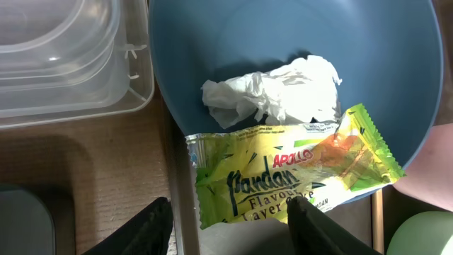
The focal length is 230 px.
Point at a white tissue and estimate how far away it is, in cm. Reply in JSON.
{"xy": [291, 92], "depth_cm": 14.5}
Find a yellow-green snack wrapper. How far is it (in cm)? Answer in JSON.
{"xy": [324, 162], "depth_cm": 13.5}
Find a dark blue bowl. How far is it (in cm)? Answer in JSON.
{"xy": [221, 39], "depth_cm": 17.1}
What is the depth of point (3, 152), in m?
0.138
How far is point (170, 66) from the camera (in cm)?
12.8
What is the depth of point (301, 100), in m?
0.146
